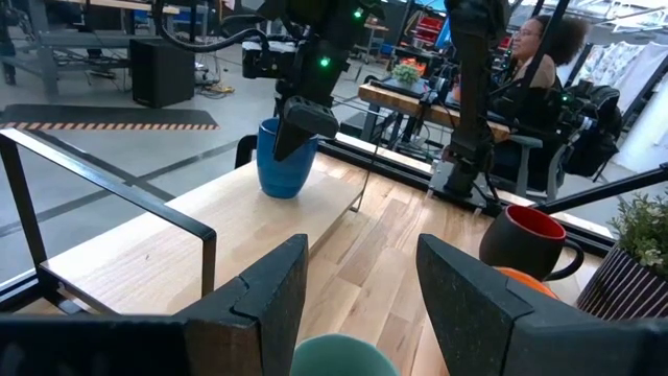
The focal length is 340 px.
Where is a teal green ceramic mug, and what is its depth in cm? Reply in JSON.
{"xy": [332, 354], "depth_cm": 25.5}
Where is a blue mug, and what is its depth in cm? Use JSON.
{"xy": [284, 173], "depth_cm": 48.1}
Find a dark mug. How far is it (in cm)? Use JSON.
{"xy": [523, 243], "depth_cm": 46.1}
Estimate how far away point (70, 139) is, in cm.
239.1
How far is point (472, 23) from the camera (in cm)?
50.3
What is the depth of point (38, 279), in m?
0.33
